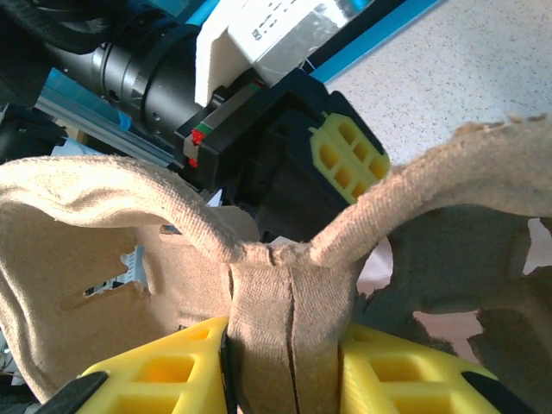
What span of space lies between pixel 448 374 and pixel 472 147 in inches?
1.64

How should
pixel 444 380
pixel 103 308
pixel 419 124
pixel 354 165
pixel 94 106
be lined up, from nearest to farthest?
pixel 444 380 → pixel 103 308 → pixel 354 165 → pixel 419 124 → pixel 94 106

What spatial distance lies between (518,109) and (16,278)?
1.564ft

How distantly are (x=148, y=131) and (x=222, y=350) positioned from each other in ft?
0.43

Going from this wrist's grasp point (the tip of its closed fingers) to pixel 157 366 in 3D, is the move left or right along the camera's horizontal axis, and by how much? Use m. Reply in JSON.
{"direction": "left", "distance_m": 0.026}

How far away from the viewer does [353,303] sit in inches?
2.88

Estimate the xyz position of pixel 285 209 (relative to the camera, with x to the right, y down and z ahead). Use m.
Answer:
(0.004, -0.001, 0.155)

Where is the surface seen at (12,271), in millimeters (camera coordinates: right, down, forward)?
(-85, 20, 108)

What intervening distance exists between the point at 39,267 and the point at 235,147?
0.08 metres

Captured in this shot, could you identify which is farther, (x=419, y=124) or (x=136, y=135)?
(x=136, y=135)

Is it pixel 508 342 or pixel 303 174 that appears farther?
pixel 303 174

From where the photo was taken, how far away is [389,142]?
18.82 inches

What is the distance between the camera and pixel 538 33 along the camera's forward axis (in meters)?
0.40

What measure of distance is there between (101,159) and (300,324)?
58 millimetres

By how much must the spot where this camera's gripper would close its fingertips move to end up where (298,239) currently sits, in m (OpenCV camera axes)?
(0.009, -0.021, 0.071)

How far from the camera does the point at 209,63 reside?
0.391ft

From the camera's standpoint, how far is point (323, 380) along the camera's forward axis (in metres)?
0.07

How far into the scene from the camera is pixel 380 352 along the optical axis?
2.74 inches

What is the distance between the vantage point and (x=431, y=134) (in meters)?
0.44

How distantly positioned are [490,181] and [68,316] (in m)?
0.14

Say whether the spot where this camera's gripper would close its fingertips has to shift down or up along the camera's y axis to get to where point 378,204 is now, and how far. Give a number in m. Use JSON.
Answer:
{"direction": "up", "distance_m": 0.036}

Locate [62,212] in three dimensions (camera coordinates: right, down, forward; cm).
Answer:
(-5.8, 0.1, 9.1)

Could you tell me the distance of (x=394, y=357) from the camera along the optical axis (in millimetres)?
69

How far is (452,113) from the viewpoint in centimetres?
43.5

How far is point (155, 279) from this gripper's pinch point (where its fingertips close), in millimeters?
56

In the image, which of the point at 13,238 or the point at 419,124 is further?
the point at 419,124

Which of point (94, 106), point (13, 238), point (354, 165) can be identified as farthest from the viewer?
point (94, 106)
